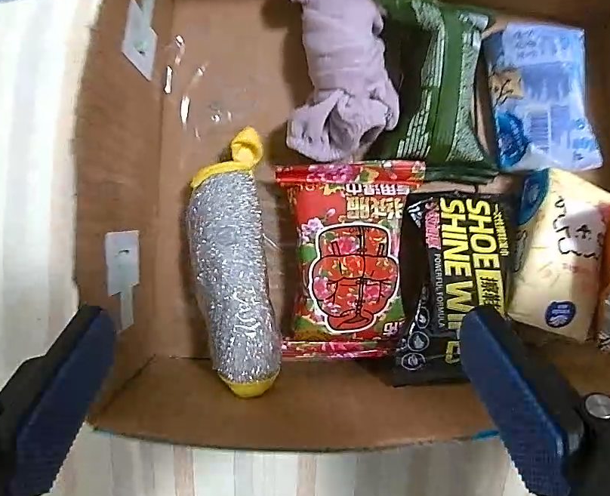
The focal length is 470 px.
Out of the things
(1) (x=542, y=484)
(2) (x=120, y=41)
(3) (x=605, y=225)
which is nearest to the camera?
(1) (x=542, y=484)

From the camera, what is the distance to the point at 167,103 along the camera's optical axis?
0.896 ft

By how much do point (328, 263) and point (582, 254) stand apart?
0.152m

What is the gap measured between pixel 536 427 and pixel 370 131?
0.684 feet

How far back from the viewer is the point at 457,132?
25.6 cm

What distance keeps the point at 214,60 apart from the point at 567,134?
232mm

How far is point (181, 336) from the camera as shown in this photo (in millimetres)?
282

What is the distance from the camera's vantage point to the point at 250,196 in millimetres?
248

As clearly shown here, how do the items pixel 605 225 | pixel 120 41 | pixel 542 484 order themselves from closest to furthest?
pixel 542 484 → pixel 120 41 → pixel 605 225

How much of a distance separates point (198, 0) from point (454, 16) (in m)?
0.169

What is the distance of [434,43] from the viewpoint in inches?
9.94

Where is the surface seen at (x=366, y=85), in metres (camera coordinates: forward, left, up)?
(0.253, -0.036, 0.092)

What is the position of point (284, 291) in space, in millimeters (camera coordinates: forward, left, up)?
(285, 13, -26)

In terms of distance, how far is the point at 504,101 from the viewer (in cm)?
27.4

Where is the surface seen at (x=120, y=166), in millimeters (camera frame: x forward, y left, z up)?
(211, 89, 38)

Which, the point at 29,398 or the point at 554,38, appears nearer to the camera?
the point at 29,398

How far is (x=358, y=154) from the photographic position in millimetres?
266

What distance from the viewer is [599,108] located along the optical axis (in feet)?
0.976

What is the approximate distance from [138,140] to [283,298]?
5.00 inches

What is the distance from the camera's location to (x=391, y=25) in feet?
0.878

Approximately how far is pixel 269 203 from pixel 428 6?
158 millimetres

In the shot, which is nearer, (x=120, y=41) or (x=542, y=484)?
(x=542, y=484)

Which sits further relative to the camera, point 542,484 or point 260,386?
point 260,386
